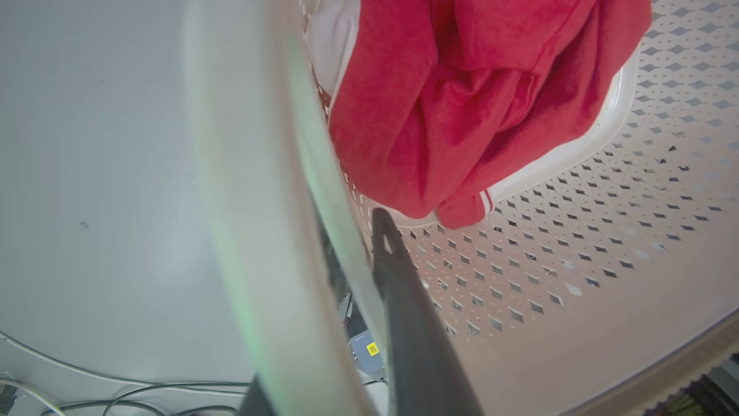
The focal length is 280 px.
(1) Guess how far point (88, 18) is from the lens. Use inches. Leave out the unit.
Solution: 11.1
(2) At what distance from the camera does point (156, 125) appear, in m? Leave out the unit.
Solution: 0.280
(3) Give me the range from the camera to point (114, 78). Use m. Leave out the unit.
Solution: 0.263
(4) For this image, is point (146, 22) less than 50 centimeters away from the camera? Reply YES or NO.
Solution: YES
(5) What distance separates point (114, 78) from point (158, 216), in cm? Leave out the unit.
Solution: 14.3
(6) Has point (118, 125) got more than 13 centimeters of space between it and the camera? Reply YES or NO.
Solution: YES
